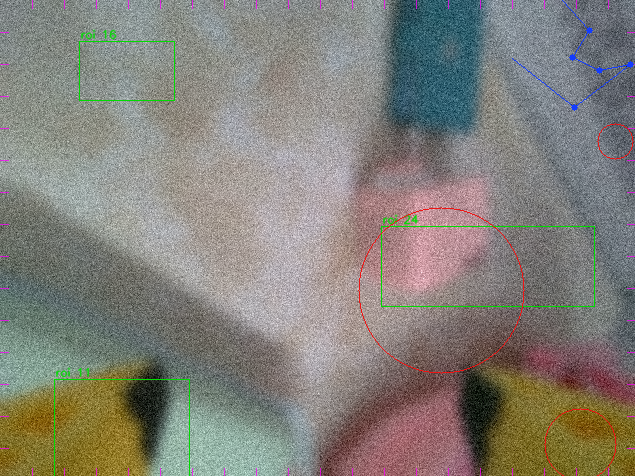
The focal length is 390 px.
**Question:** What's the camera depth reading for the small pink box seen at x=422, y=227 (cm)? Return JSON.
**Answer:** {"value_cm": 22.0}

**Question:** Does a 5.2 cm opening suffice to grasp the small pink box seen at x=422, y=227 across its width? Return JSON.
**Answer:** {"value": false}

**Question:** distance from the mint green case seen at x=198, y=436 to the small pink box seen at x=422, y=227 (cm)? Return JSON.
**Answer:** {"value_cm": 15.4}

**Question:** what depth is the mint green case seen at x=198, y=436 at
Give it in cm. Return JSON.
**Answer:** {"value_cm": 17.1}

